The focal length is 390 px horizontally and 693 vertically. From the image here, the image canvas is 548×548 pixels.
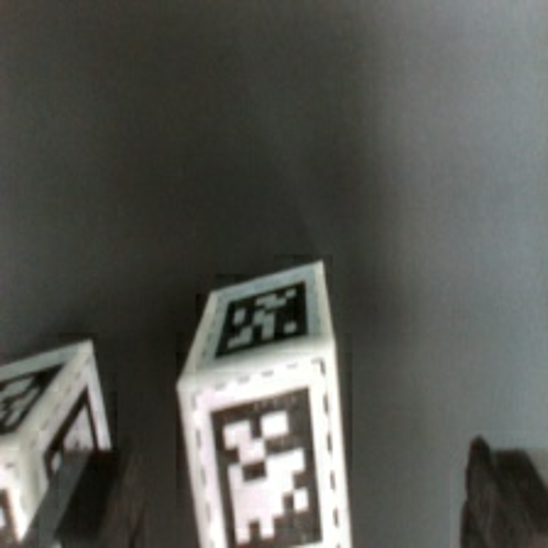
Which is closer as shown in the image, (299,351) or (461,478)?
(299,351)

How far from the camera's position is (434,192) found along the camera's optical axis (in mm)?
98

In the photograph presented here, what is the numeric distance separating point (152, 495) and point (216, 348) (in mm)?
48

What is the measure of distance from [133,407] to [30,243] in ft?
0.119

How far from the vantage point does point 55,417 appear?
9.0 centimetres

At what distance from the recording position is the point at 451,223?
0.099 meters

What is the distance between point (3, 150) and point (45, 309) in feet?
0.083

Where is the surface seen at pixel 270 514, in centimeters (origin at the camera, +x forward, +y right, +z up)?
(8.0, -0.2, -2.8)

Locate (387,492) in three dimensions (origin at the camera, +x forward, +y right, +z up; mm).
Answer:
(112, 32, -36)

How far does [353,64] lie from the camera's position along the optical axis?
0.308 feet

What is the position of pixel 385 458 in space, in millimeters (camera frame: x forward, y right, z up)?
(110, 30, -30)

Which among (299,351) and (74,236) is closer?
(299,351)

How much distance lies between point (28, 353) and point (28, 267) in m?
0.014

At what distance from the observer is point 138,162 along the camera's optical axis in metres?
0.099

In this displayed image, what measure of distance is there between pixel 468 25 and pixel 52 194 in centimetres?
10.6

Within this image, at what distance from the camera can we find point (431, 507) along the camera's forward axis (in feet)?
0.368

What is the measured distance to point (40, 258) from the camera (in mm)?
103

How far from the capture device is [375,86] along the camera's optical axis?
0.095 meters

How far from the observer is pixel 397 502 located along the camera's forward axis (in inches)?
4.42
